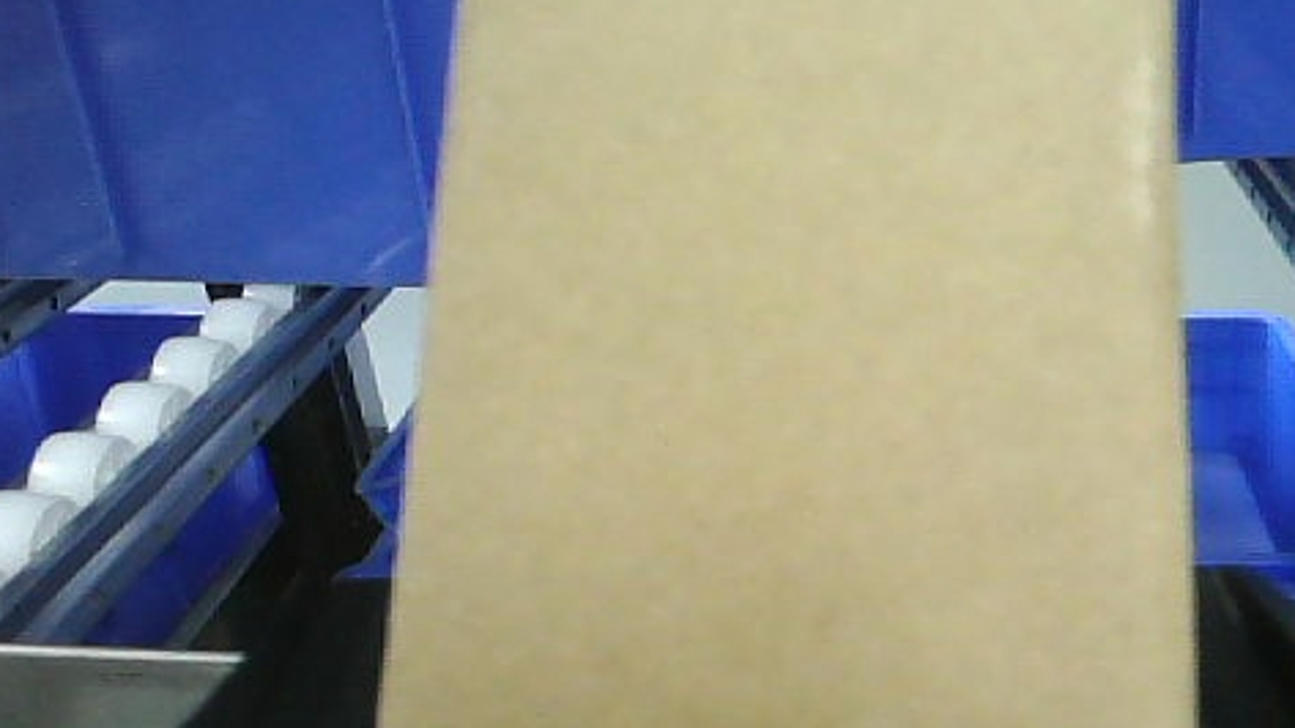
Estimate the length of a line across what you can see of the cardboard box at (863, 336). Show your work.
Physical span ≈ 4.4 cm
Edges: (428, 336), (1181, 336)
Span in pixels = 1181 - 428 = 753 px
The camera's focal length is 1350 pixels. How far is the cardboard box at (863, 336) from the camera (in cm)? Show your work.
Distance from the camera = focal length · physical span / span in pixels = 1350 · 4.4 / 753 = 7.9 cm
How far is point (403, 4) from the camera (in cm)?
50.3
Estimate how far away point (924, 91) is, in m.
0.080
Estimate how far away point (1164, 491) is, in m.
0.076
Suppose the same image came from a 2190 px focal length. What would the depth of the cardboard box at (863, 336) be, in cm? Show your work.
Distance from the camera = focal length · physical span / span in pixels = 2190 · 4.4 / 753 = 12.8 cm
